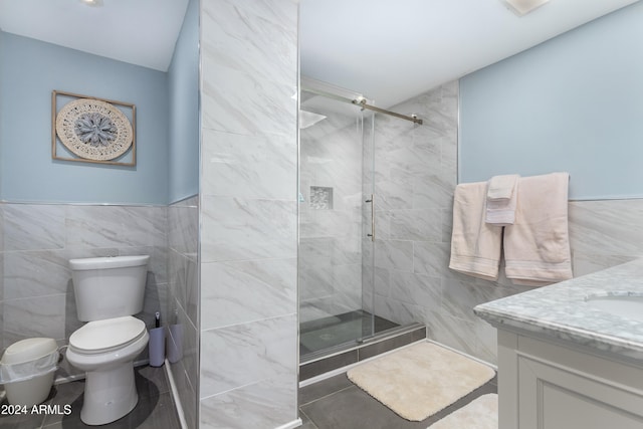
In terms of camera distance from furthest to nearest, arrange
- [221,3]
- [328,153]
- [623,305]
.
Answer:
[328,153], [221,3], [623,305]

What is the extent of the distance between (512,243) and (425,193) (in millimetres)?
870

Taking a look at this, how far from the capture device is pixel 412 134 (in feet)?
9.20

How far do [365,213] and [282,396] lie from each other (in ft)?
5.93

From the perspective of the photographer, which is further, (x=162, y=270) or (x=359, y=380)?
(x=162, y=270)

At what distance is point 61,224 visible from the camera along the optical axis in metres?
2.01

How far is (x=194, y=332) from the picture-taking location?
4.57 ft

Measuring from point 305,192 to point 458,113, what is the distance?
4.81ft

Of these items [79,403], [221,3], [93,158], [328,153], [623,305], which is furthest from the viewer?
[328,153]

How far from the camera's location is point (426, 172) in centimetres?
267

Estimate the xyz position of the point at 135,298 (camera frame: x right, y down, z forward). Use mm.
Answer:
(-1326, 600, 2033)

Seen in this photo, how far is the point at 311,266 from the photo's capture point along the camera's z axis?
2656 millimetres

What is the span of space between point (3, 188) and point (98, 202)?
0.50 metres

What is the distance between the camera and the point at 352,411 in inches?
66.4

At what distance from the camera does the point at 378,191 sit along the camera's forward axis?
3154 mm

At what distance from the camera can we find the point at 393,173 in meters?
2.99

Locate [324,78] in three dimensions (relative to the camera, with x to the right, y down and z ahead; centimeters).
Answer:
(2, -119, 252)

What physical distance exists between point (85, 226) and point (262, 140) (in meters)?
1.60

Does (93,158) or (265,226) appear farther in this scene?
(93,158)

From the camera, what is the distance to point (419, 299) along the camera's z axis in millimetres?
2705

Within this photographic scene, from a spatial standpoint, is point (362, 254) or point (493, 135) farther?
point (362, 254)

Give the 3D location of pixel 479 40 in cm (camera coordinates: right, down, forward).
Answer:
(107, -117, 193)

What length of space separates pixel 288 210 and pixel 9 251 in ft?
6.24
